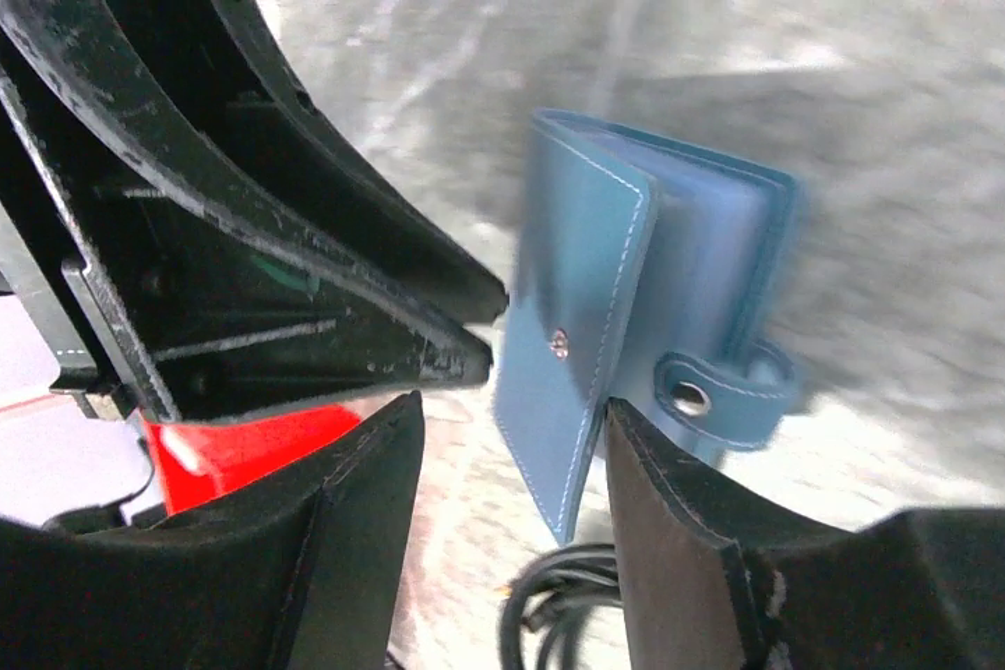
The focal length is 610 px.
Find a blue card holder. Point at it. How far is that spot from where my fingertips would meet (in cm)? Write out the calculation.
Where the fingertips would meet: at (510, 408), depth ≈ 14.9 cm
Blue card holder: at (633, 203), depth ≈ 12.5 cm
Forward = object depth − fingertip depth = 12.5 − 14.9 = -2.4 cm
Right of the fingertips ≈ 2.6 cm
Down from the fingertips ≈ -4.5 cm
Distance = √(forward² + right² + down²) = √((-2.4)² + 2.6² + (-4.5)²) = 5.7 cm
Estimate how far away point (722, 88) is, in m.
0.150
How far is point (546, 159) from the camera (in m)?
0.162
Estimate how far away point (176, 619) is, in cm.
5.2
